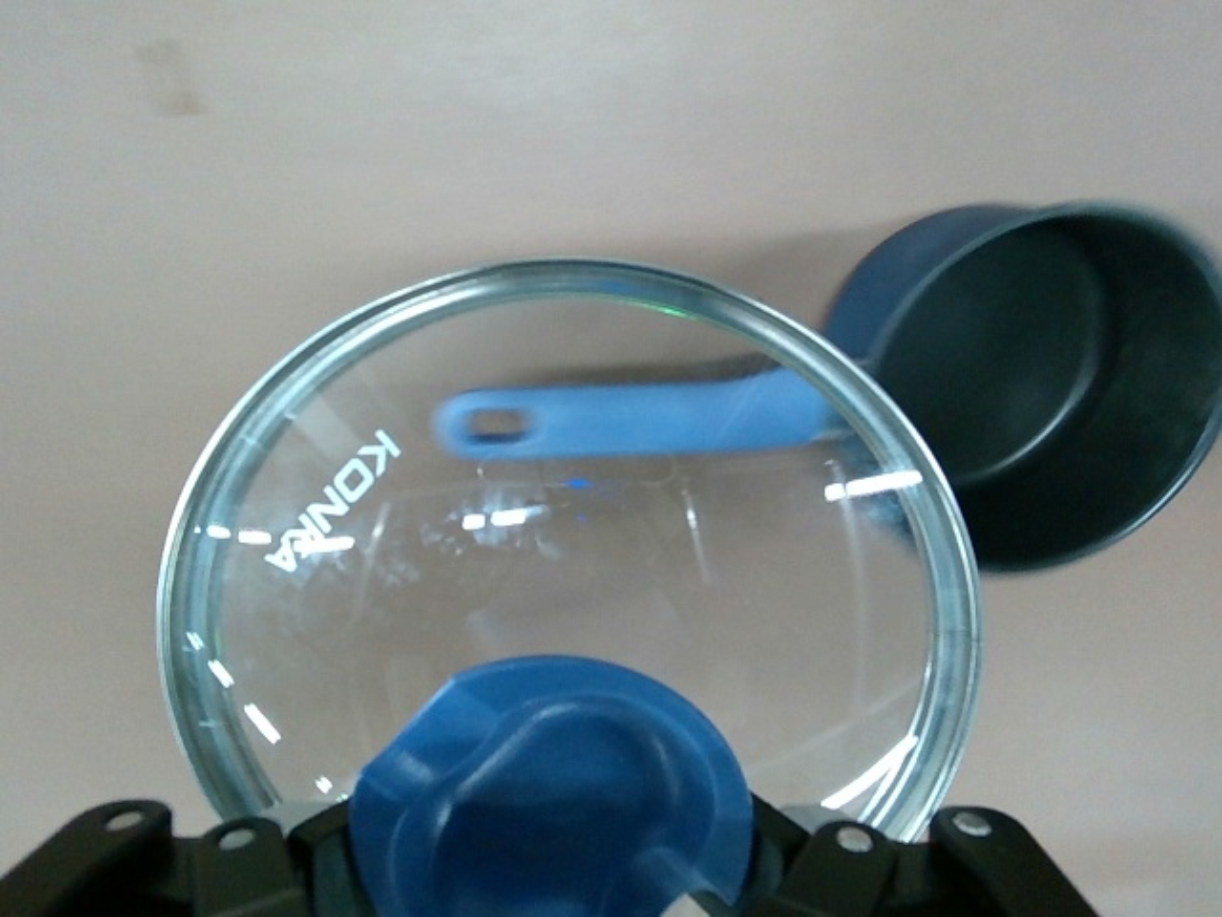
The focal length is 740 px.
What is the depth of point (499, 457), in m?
0.304
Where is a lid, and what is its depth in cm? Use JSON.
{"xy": [302, 635], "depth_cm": 19.8}
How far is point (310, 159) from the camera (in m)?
0.342
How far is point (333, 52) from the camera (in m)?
0.326
